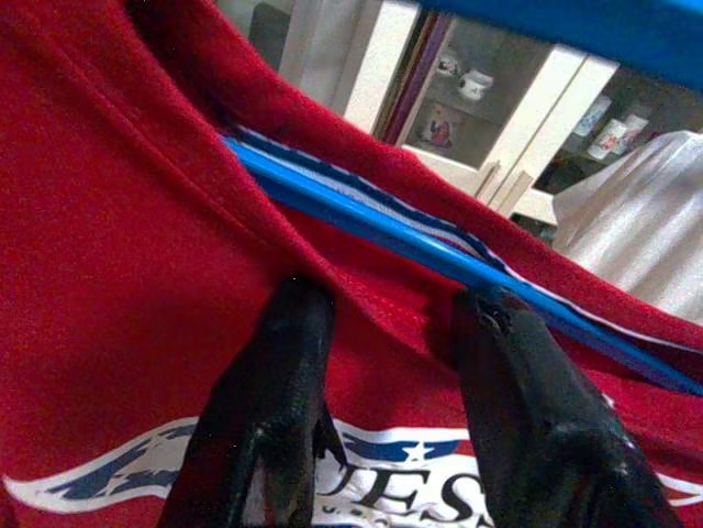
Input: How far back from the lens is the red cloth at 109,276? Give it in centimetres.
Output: 9.0 cm.
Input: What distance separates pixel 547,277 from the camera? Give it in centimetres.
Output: 9.7 cm.
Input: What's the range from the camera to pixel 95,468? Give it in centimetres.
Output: 13.4 cm.
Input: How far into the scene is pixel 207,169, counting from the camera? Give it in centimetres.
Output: 7.4 cm.
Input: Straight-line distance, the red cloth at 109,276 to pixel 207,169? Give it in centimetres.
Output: 3.5 cm.
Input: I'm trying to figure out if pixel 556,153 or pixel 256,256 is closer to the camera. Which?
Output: Pixel 256,256.
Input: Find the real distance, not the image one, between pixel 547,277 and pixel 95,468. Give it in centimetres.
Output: 13.8 cm.
